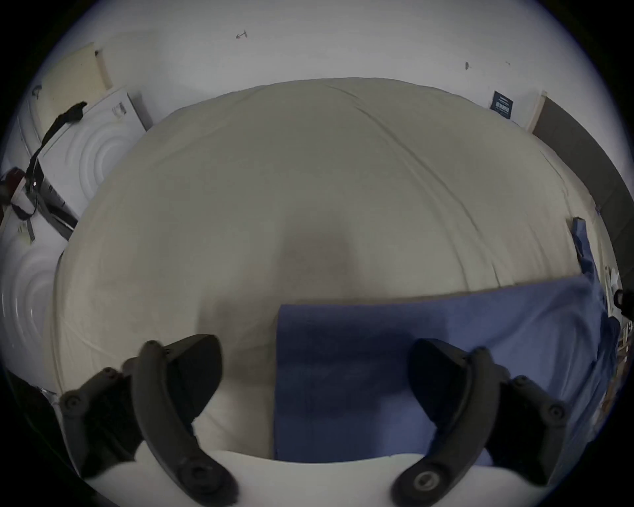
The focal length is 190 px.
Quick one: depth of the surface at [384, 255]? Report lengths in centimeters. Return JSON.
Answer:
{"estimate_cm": 12.4}
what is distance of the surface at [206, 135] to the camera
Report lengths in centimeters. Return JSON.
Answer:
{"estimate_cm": 26.4}
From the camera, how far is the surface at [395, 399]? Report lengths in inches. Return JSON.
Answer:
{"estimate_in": 2.9}
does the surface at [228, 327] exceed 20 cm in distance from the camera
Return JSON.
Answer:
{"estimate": false}
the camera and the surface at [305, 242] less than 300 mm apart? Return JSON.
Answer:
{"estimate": true}
